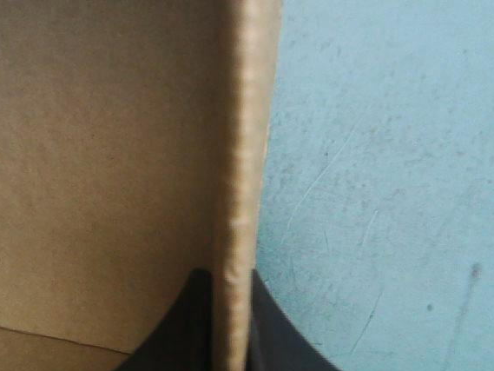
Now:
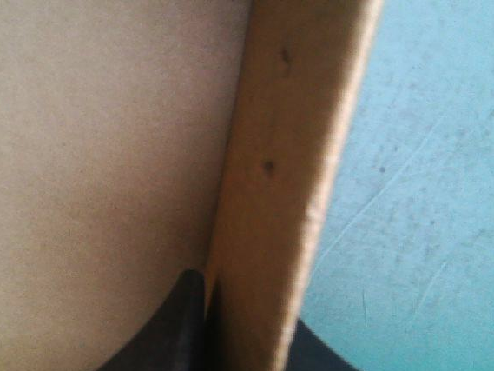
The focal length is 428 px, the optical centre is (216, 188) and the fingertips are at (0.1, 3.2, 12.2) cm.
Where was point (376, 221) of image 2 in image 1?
[327, 186]
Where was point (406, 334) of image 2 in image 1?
[358, 261]
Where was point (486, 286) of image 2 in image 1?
[408, 226]
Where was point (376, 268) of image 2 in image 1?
[331, 215]
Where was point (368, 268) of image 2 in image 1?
[326, 216]
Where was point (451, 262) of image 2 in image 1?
[381, 211]
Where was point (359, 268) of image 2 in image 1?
[320, 215]
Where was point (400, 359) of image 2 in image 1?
[357, 278]
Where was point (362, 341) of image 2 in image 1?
[329, 266]
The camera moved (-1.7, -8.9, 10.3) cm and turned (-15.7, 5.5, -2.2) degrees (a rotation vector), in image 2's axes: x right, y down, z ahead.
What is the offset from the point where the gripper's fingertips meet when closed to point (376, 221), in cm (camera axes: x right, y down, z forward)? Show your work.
Match in image 1: (327, 186)
Lens distortion: small
With the camera's turn undone = (327, 186) rotated by (15.7, -5.5, 2.2) degrees = (290, 70)
Parallax in y = 70 − 221 = -151 px
Pixels from centre = 70 − 188 = -118 px
Depth = (focal length × move down − pixels from centre × move ahead) / parallax = (428 × (-8.9) − (-118) × 10.3) / (-151) = (-3809.2 − (-1215.4)) / (-151) = -2593.8 / (-151) = 17.2 cm
Right of the camera = (x − centre x) × depth / focal length = (376 − 216) × 17.2 / 428 = 6.4 cm
Down from the camera = (y − centre y) × depth / focal length = (221 − 188) × 17.2 / 428 = 1.3 cm
From the fingertips = (right, down, depth) − fingertips = (6.4, 1.3, 17.2) − (0.1, 3.2, 12.2) = (6.3, -1.9, 5.0) cm
Between the fingers? no
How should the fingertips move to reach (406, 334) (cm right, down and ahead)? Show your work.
Match in image 1: (358, 261)
Lens distortion: small
With the camera's turn undone = (358, 261) rotated by (15.7, -5.5, 2.2) degrees = (312, 147)
Parallax in y = 147 − 334 = -187 px
Pixels from centre = 147 − 188 = -41 px
Depth = (focal length × move down − pixels from centre × move ahead) / parallax = (428 × (-8.9) − (-41) × 10.3) / (-187) = (-3809.2 − (-422.3)) / (-187) = -3386.9 / (-187) = 18.1 cm
Right of the camera ≈ 7.9 cm
Down from the camera ≈ 6.1 cm
From the fingertips = (right, down, depth) − fingertips = (7.9, 6.1, 18.1) − (0.1, 3.2, 12.2) = (7.8, 2.9, 5.9) cm
Between the fingers? no
